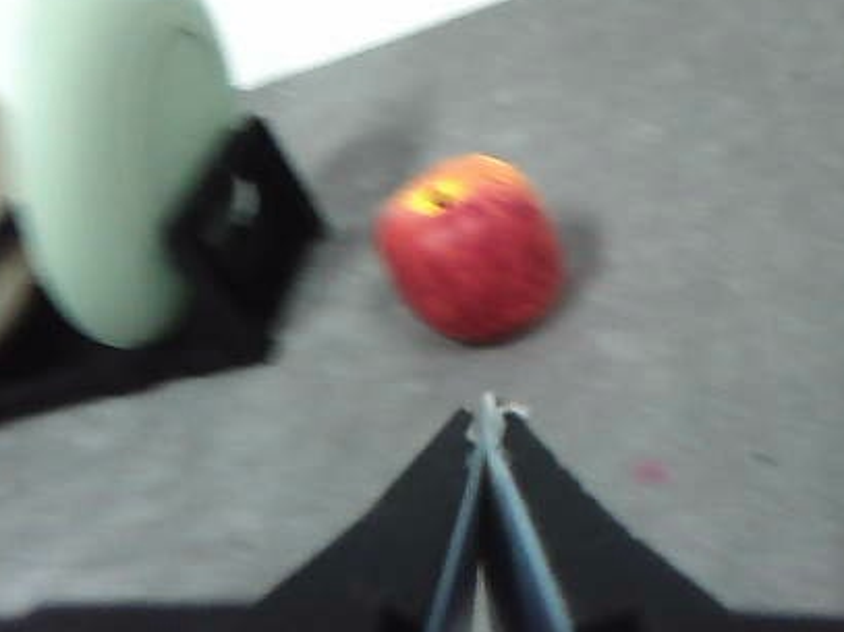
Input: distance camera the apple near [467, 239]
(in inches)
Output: 14.3 in.
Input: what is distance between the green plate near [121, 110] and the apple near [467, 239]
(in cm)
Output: 15.6 cm.
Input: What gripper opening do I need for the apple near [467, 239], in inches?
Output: 2.7 in.
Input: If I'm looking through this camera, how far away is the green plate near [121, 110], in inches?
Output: 15.3 in.
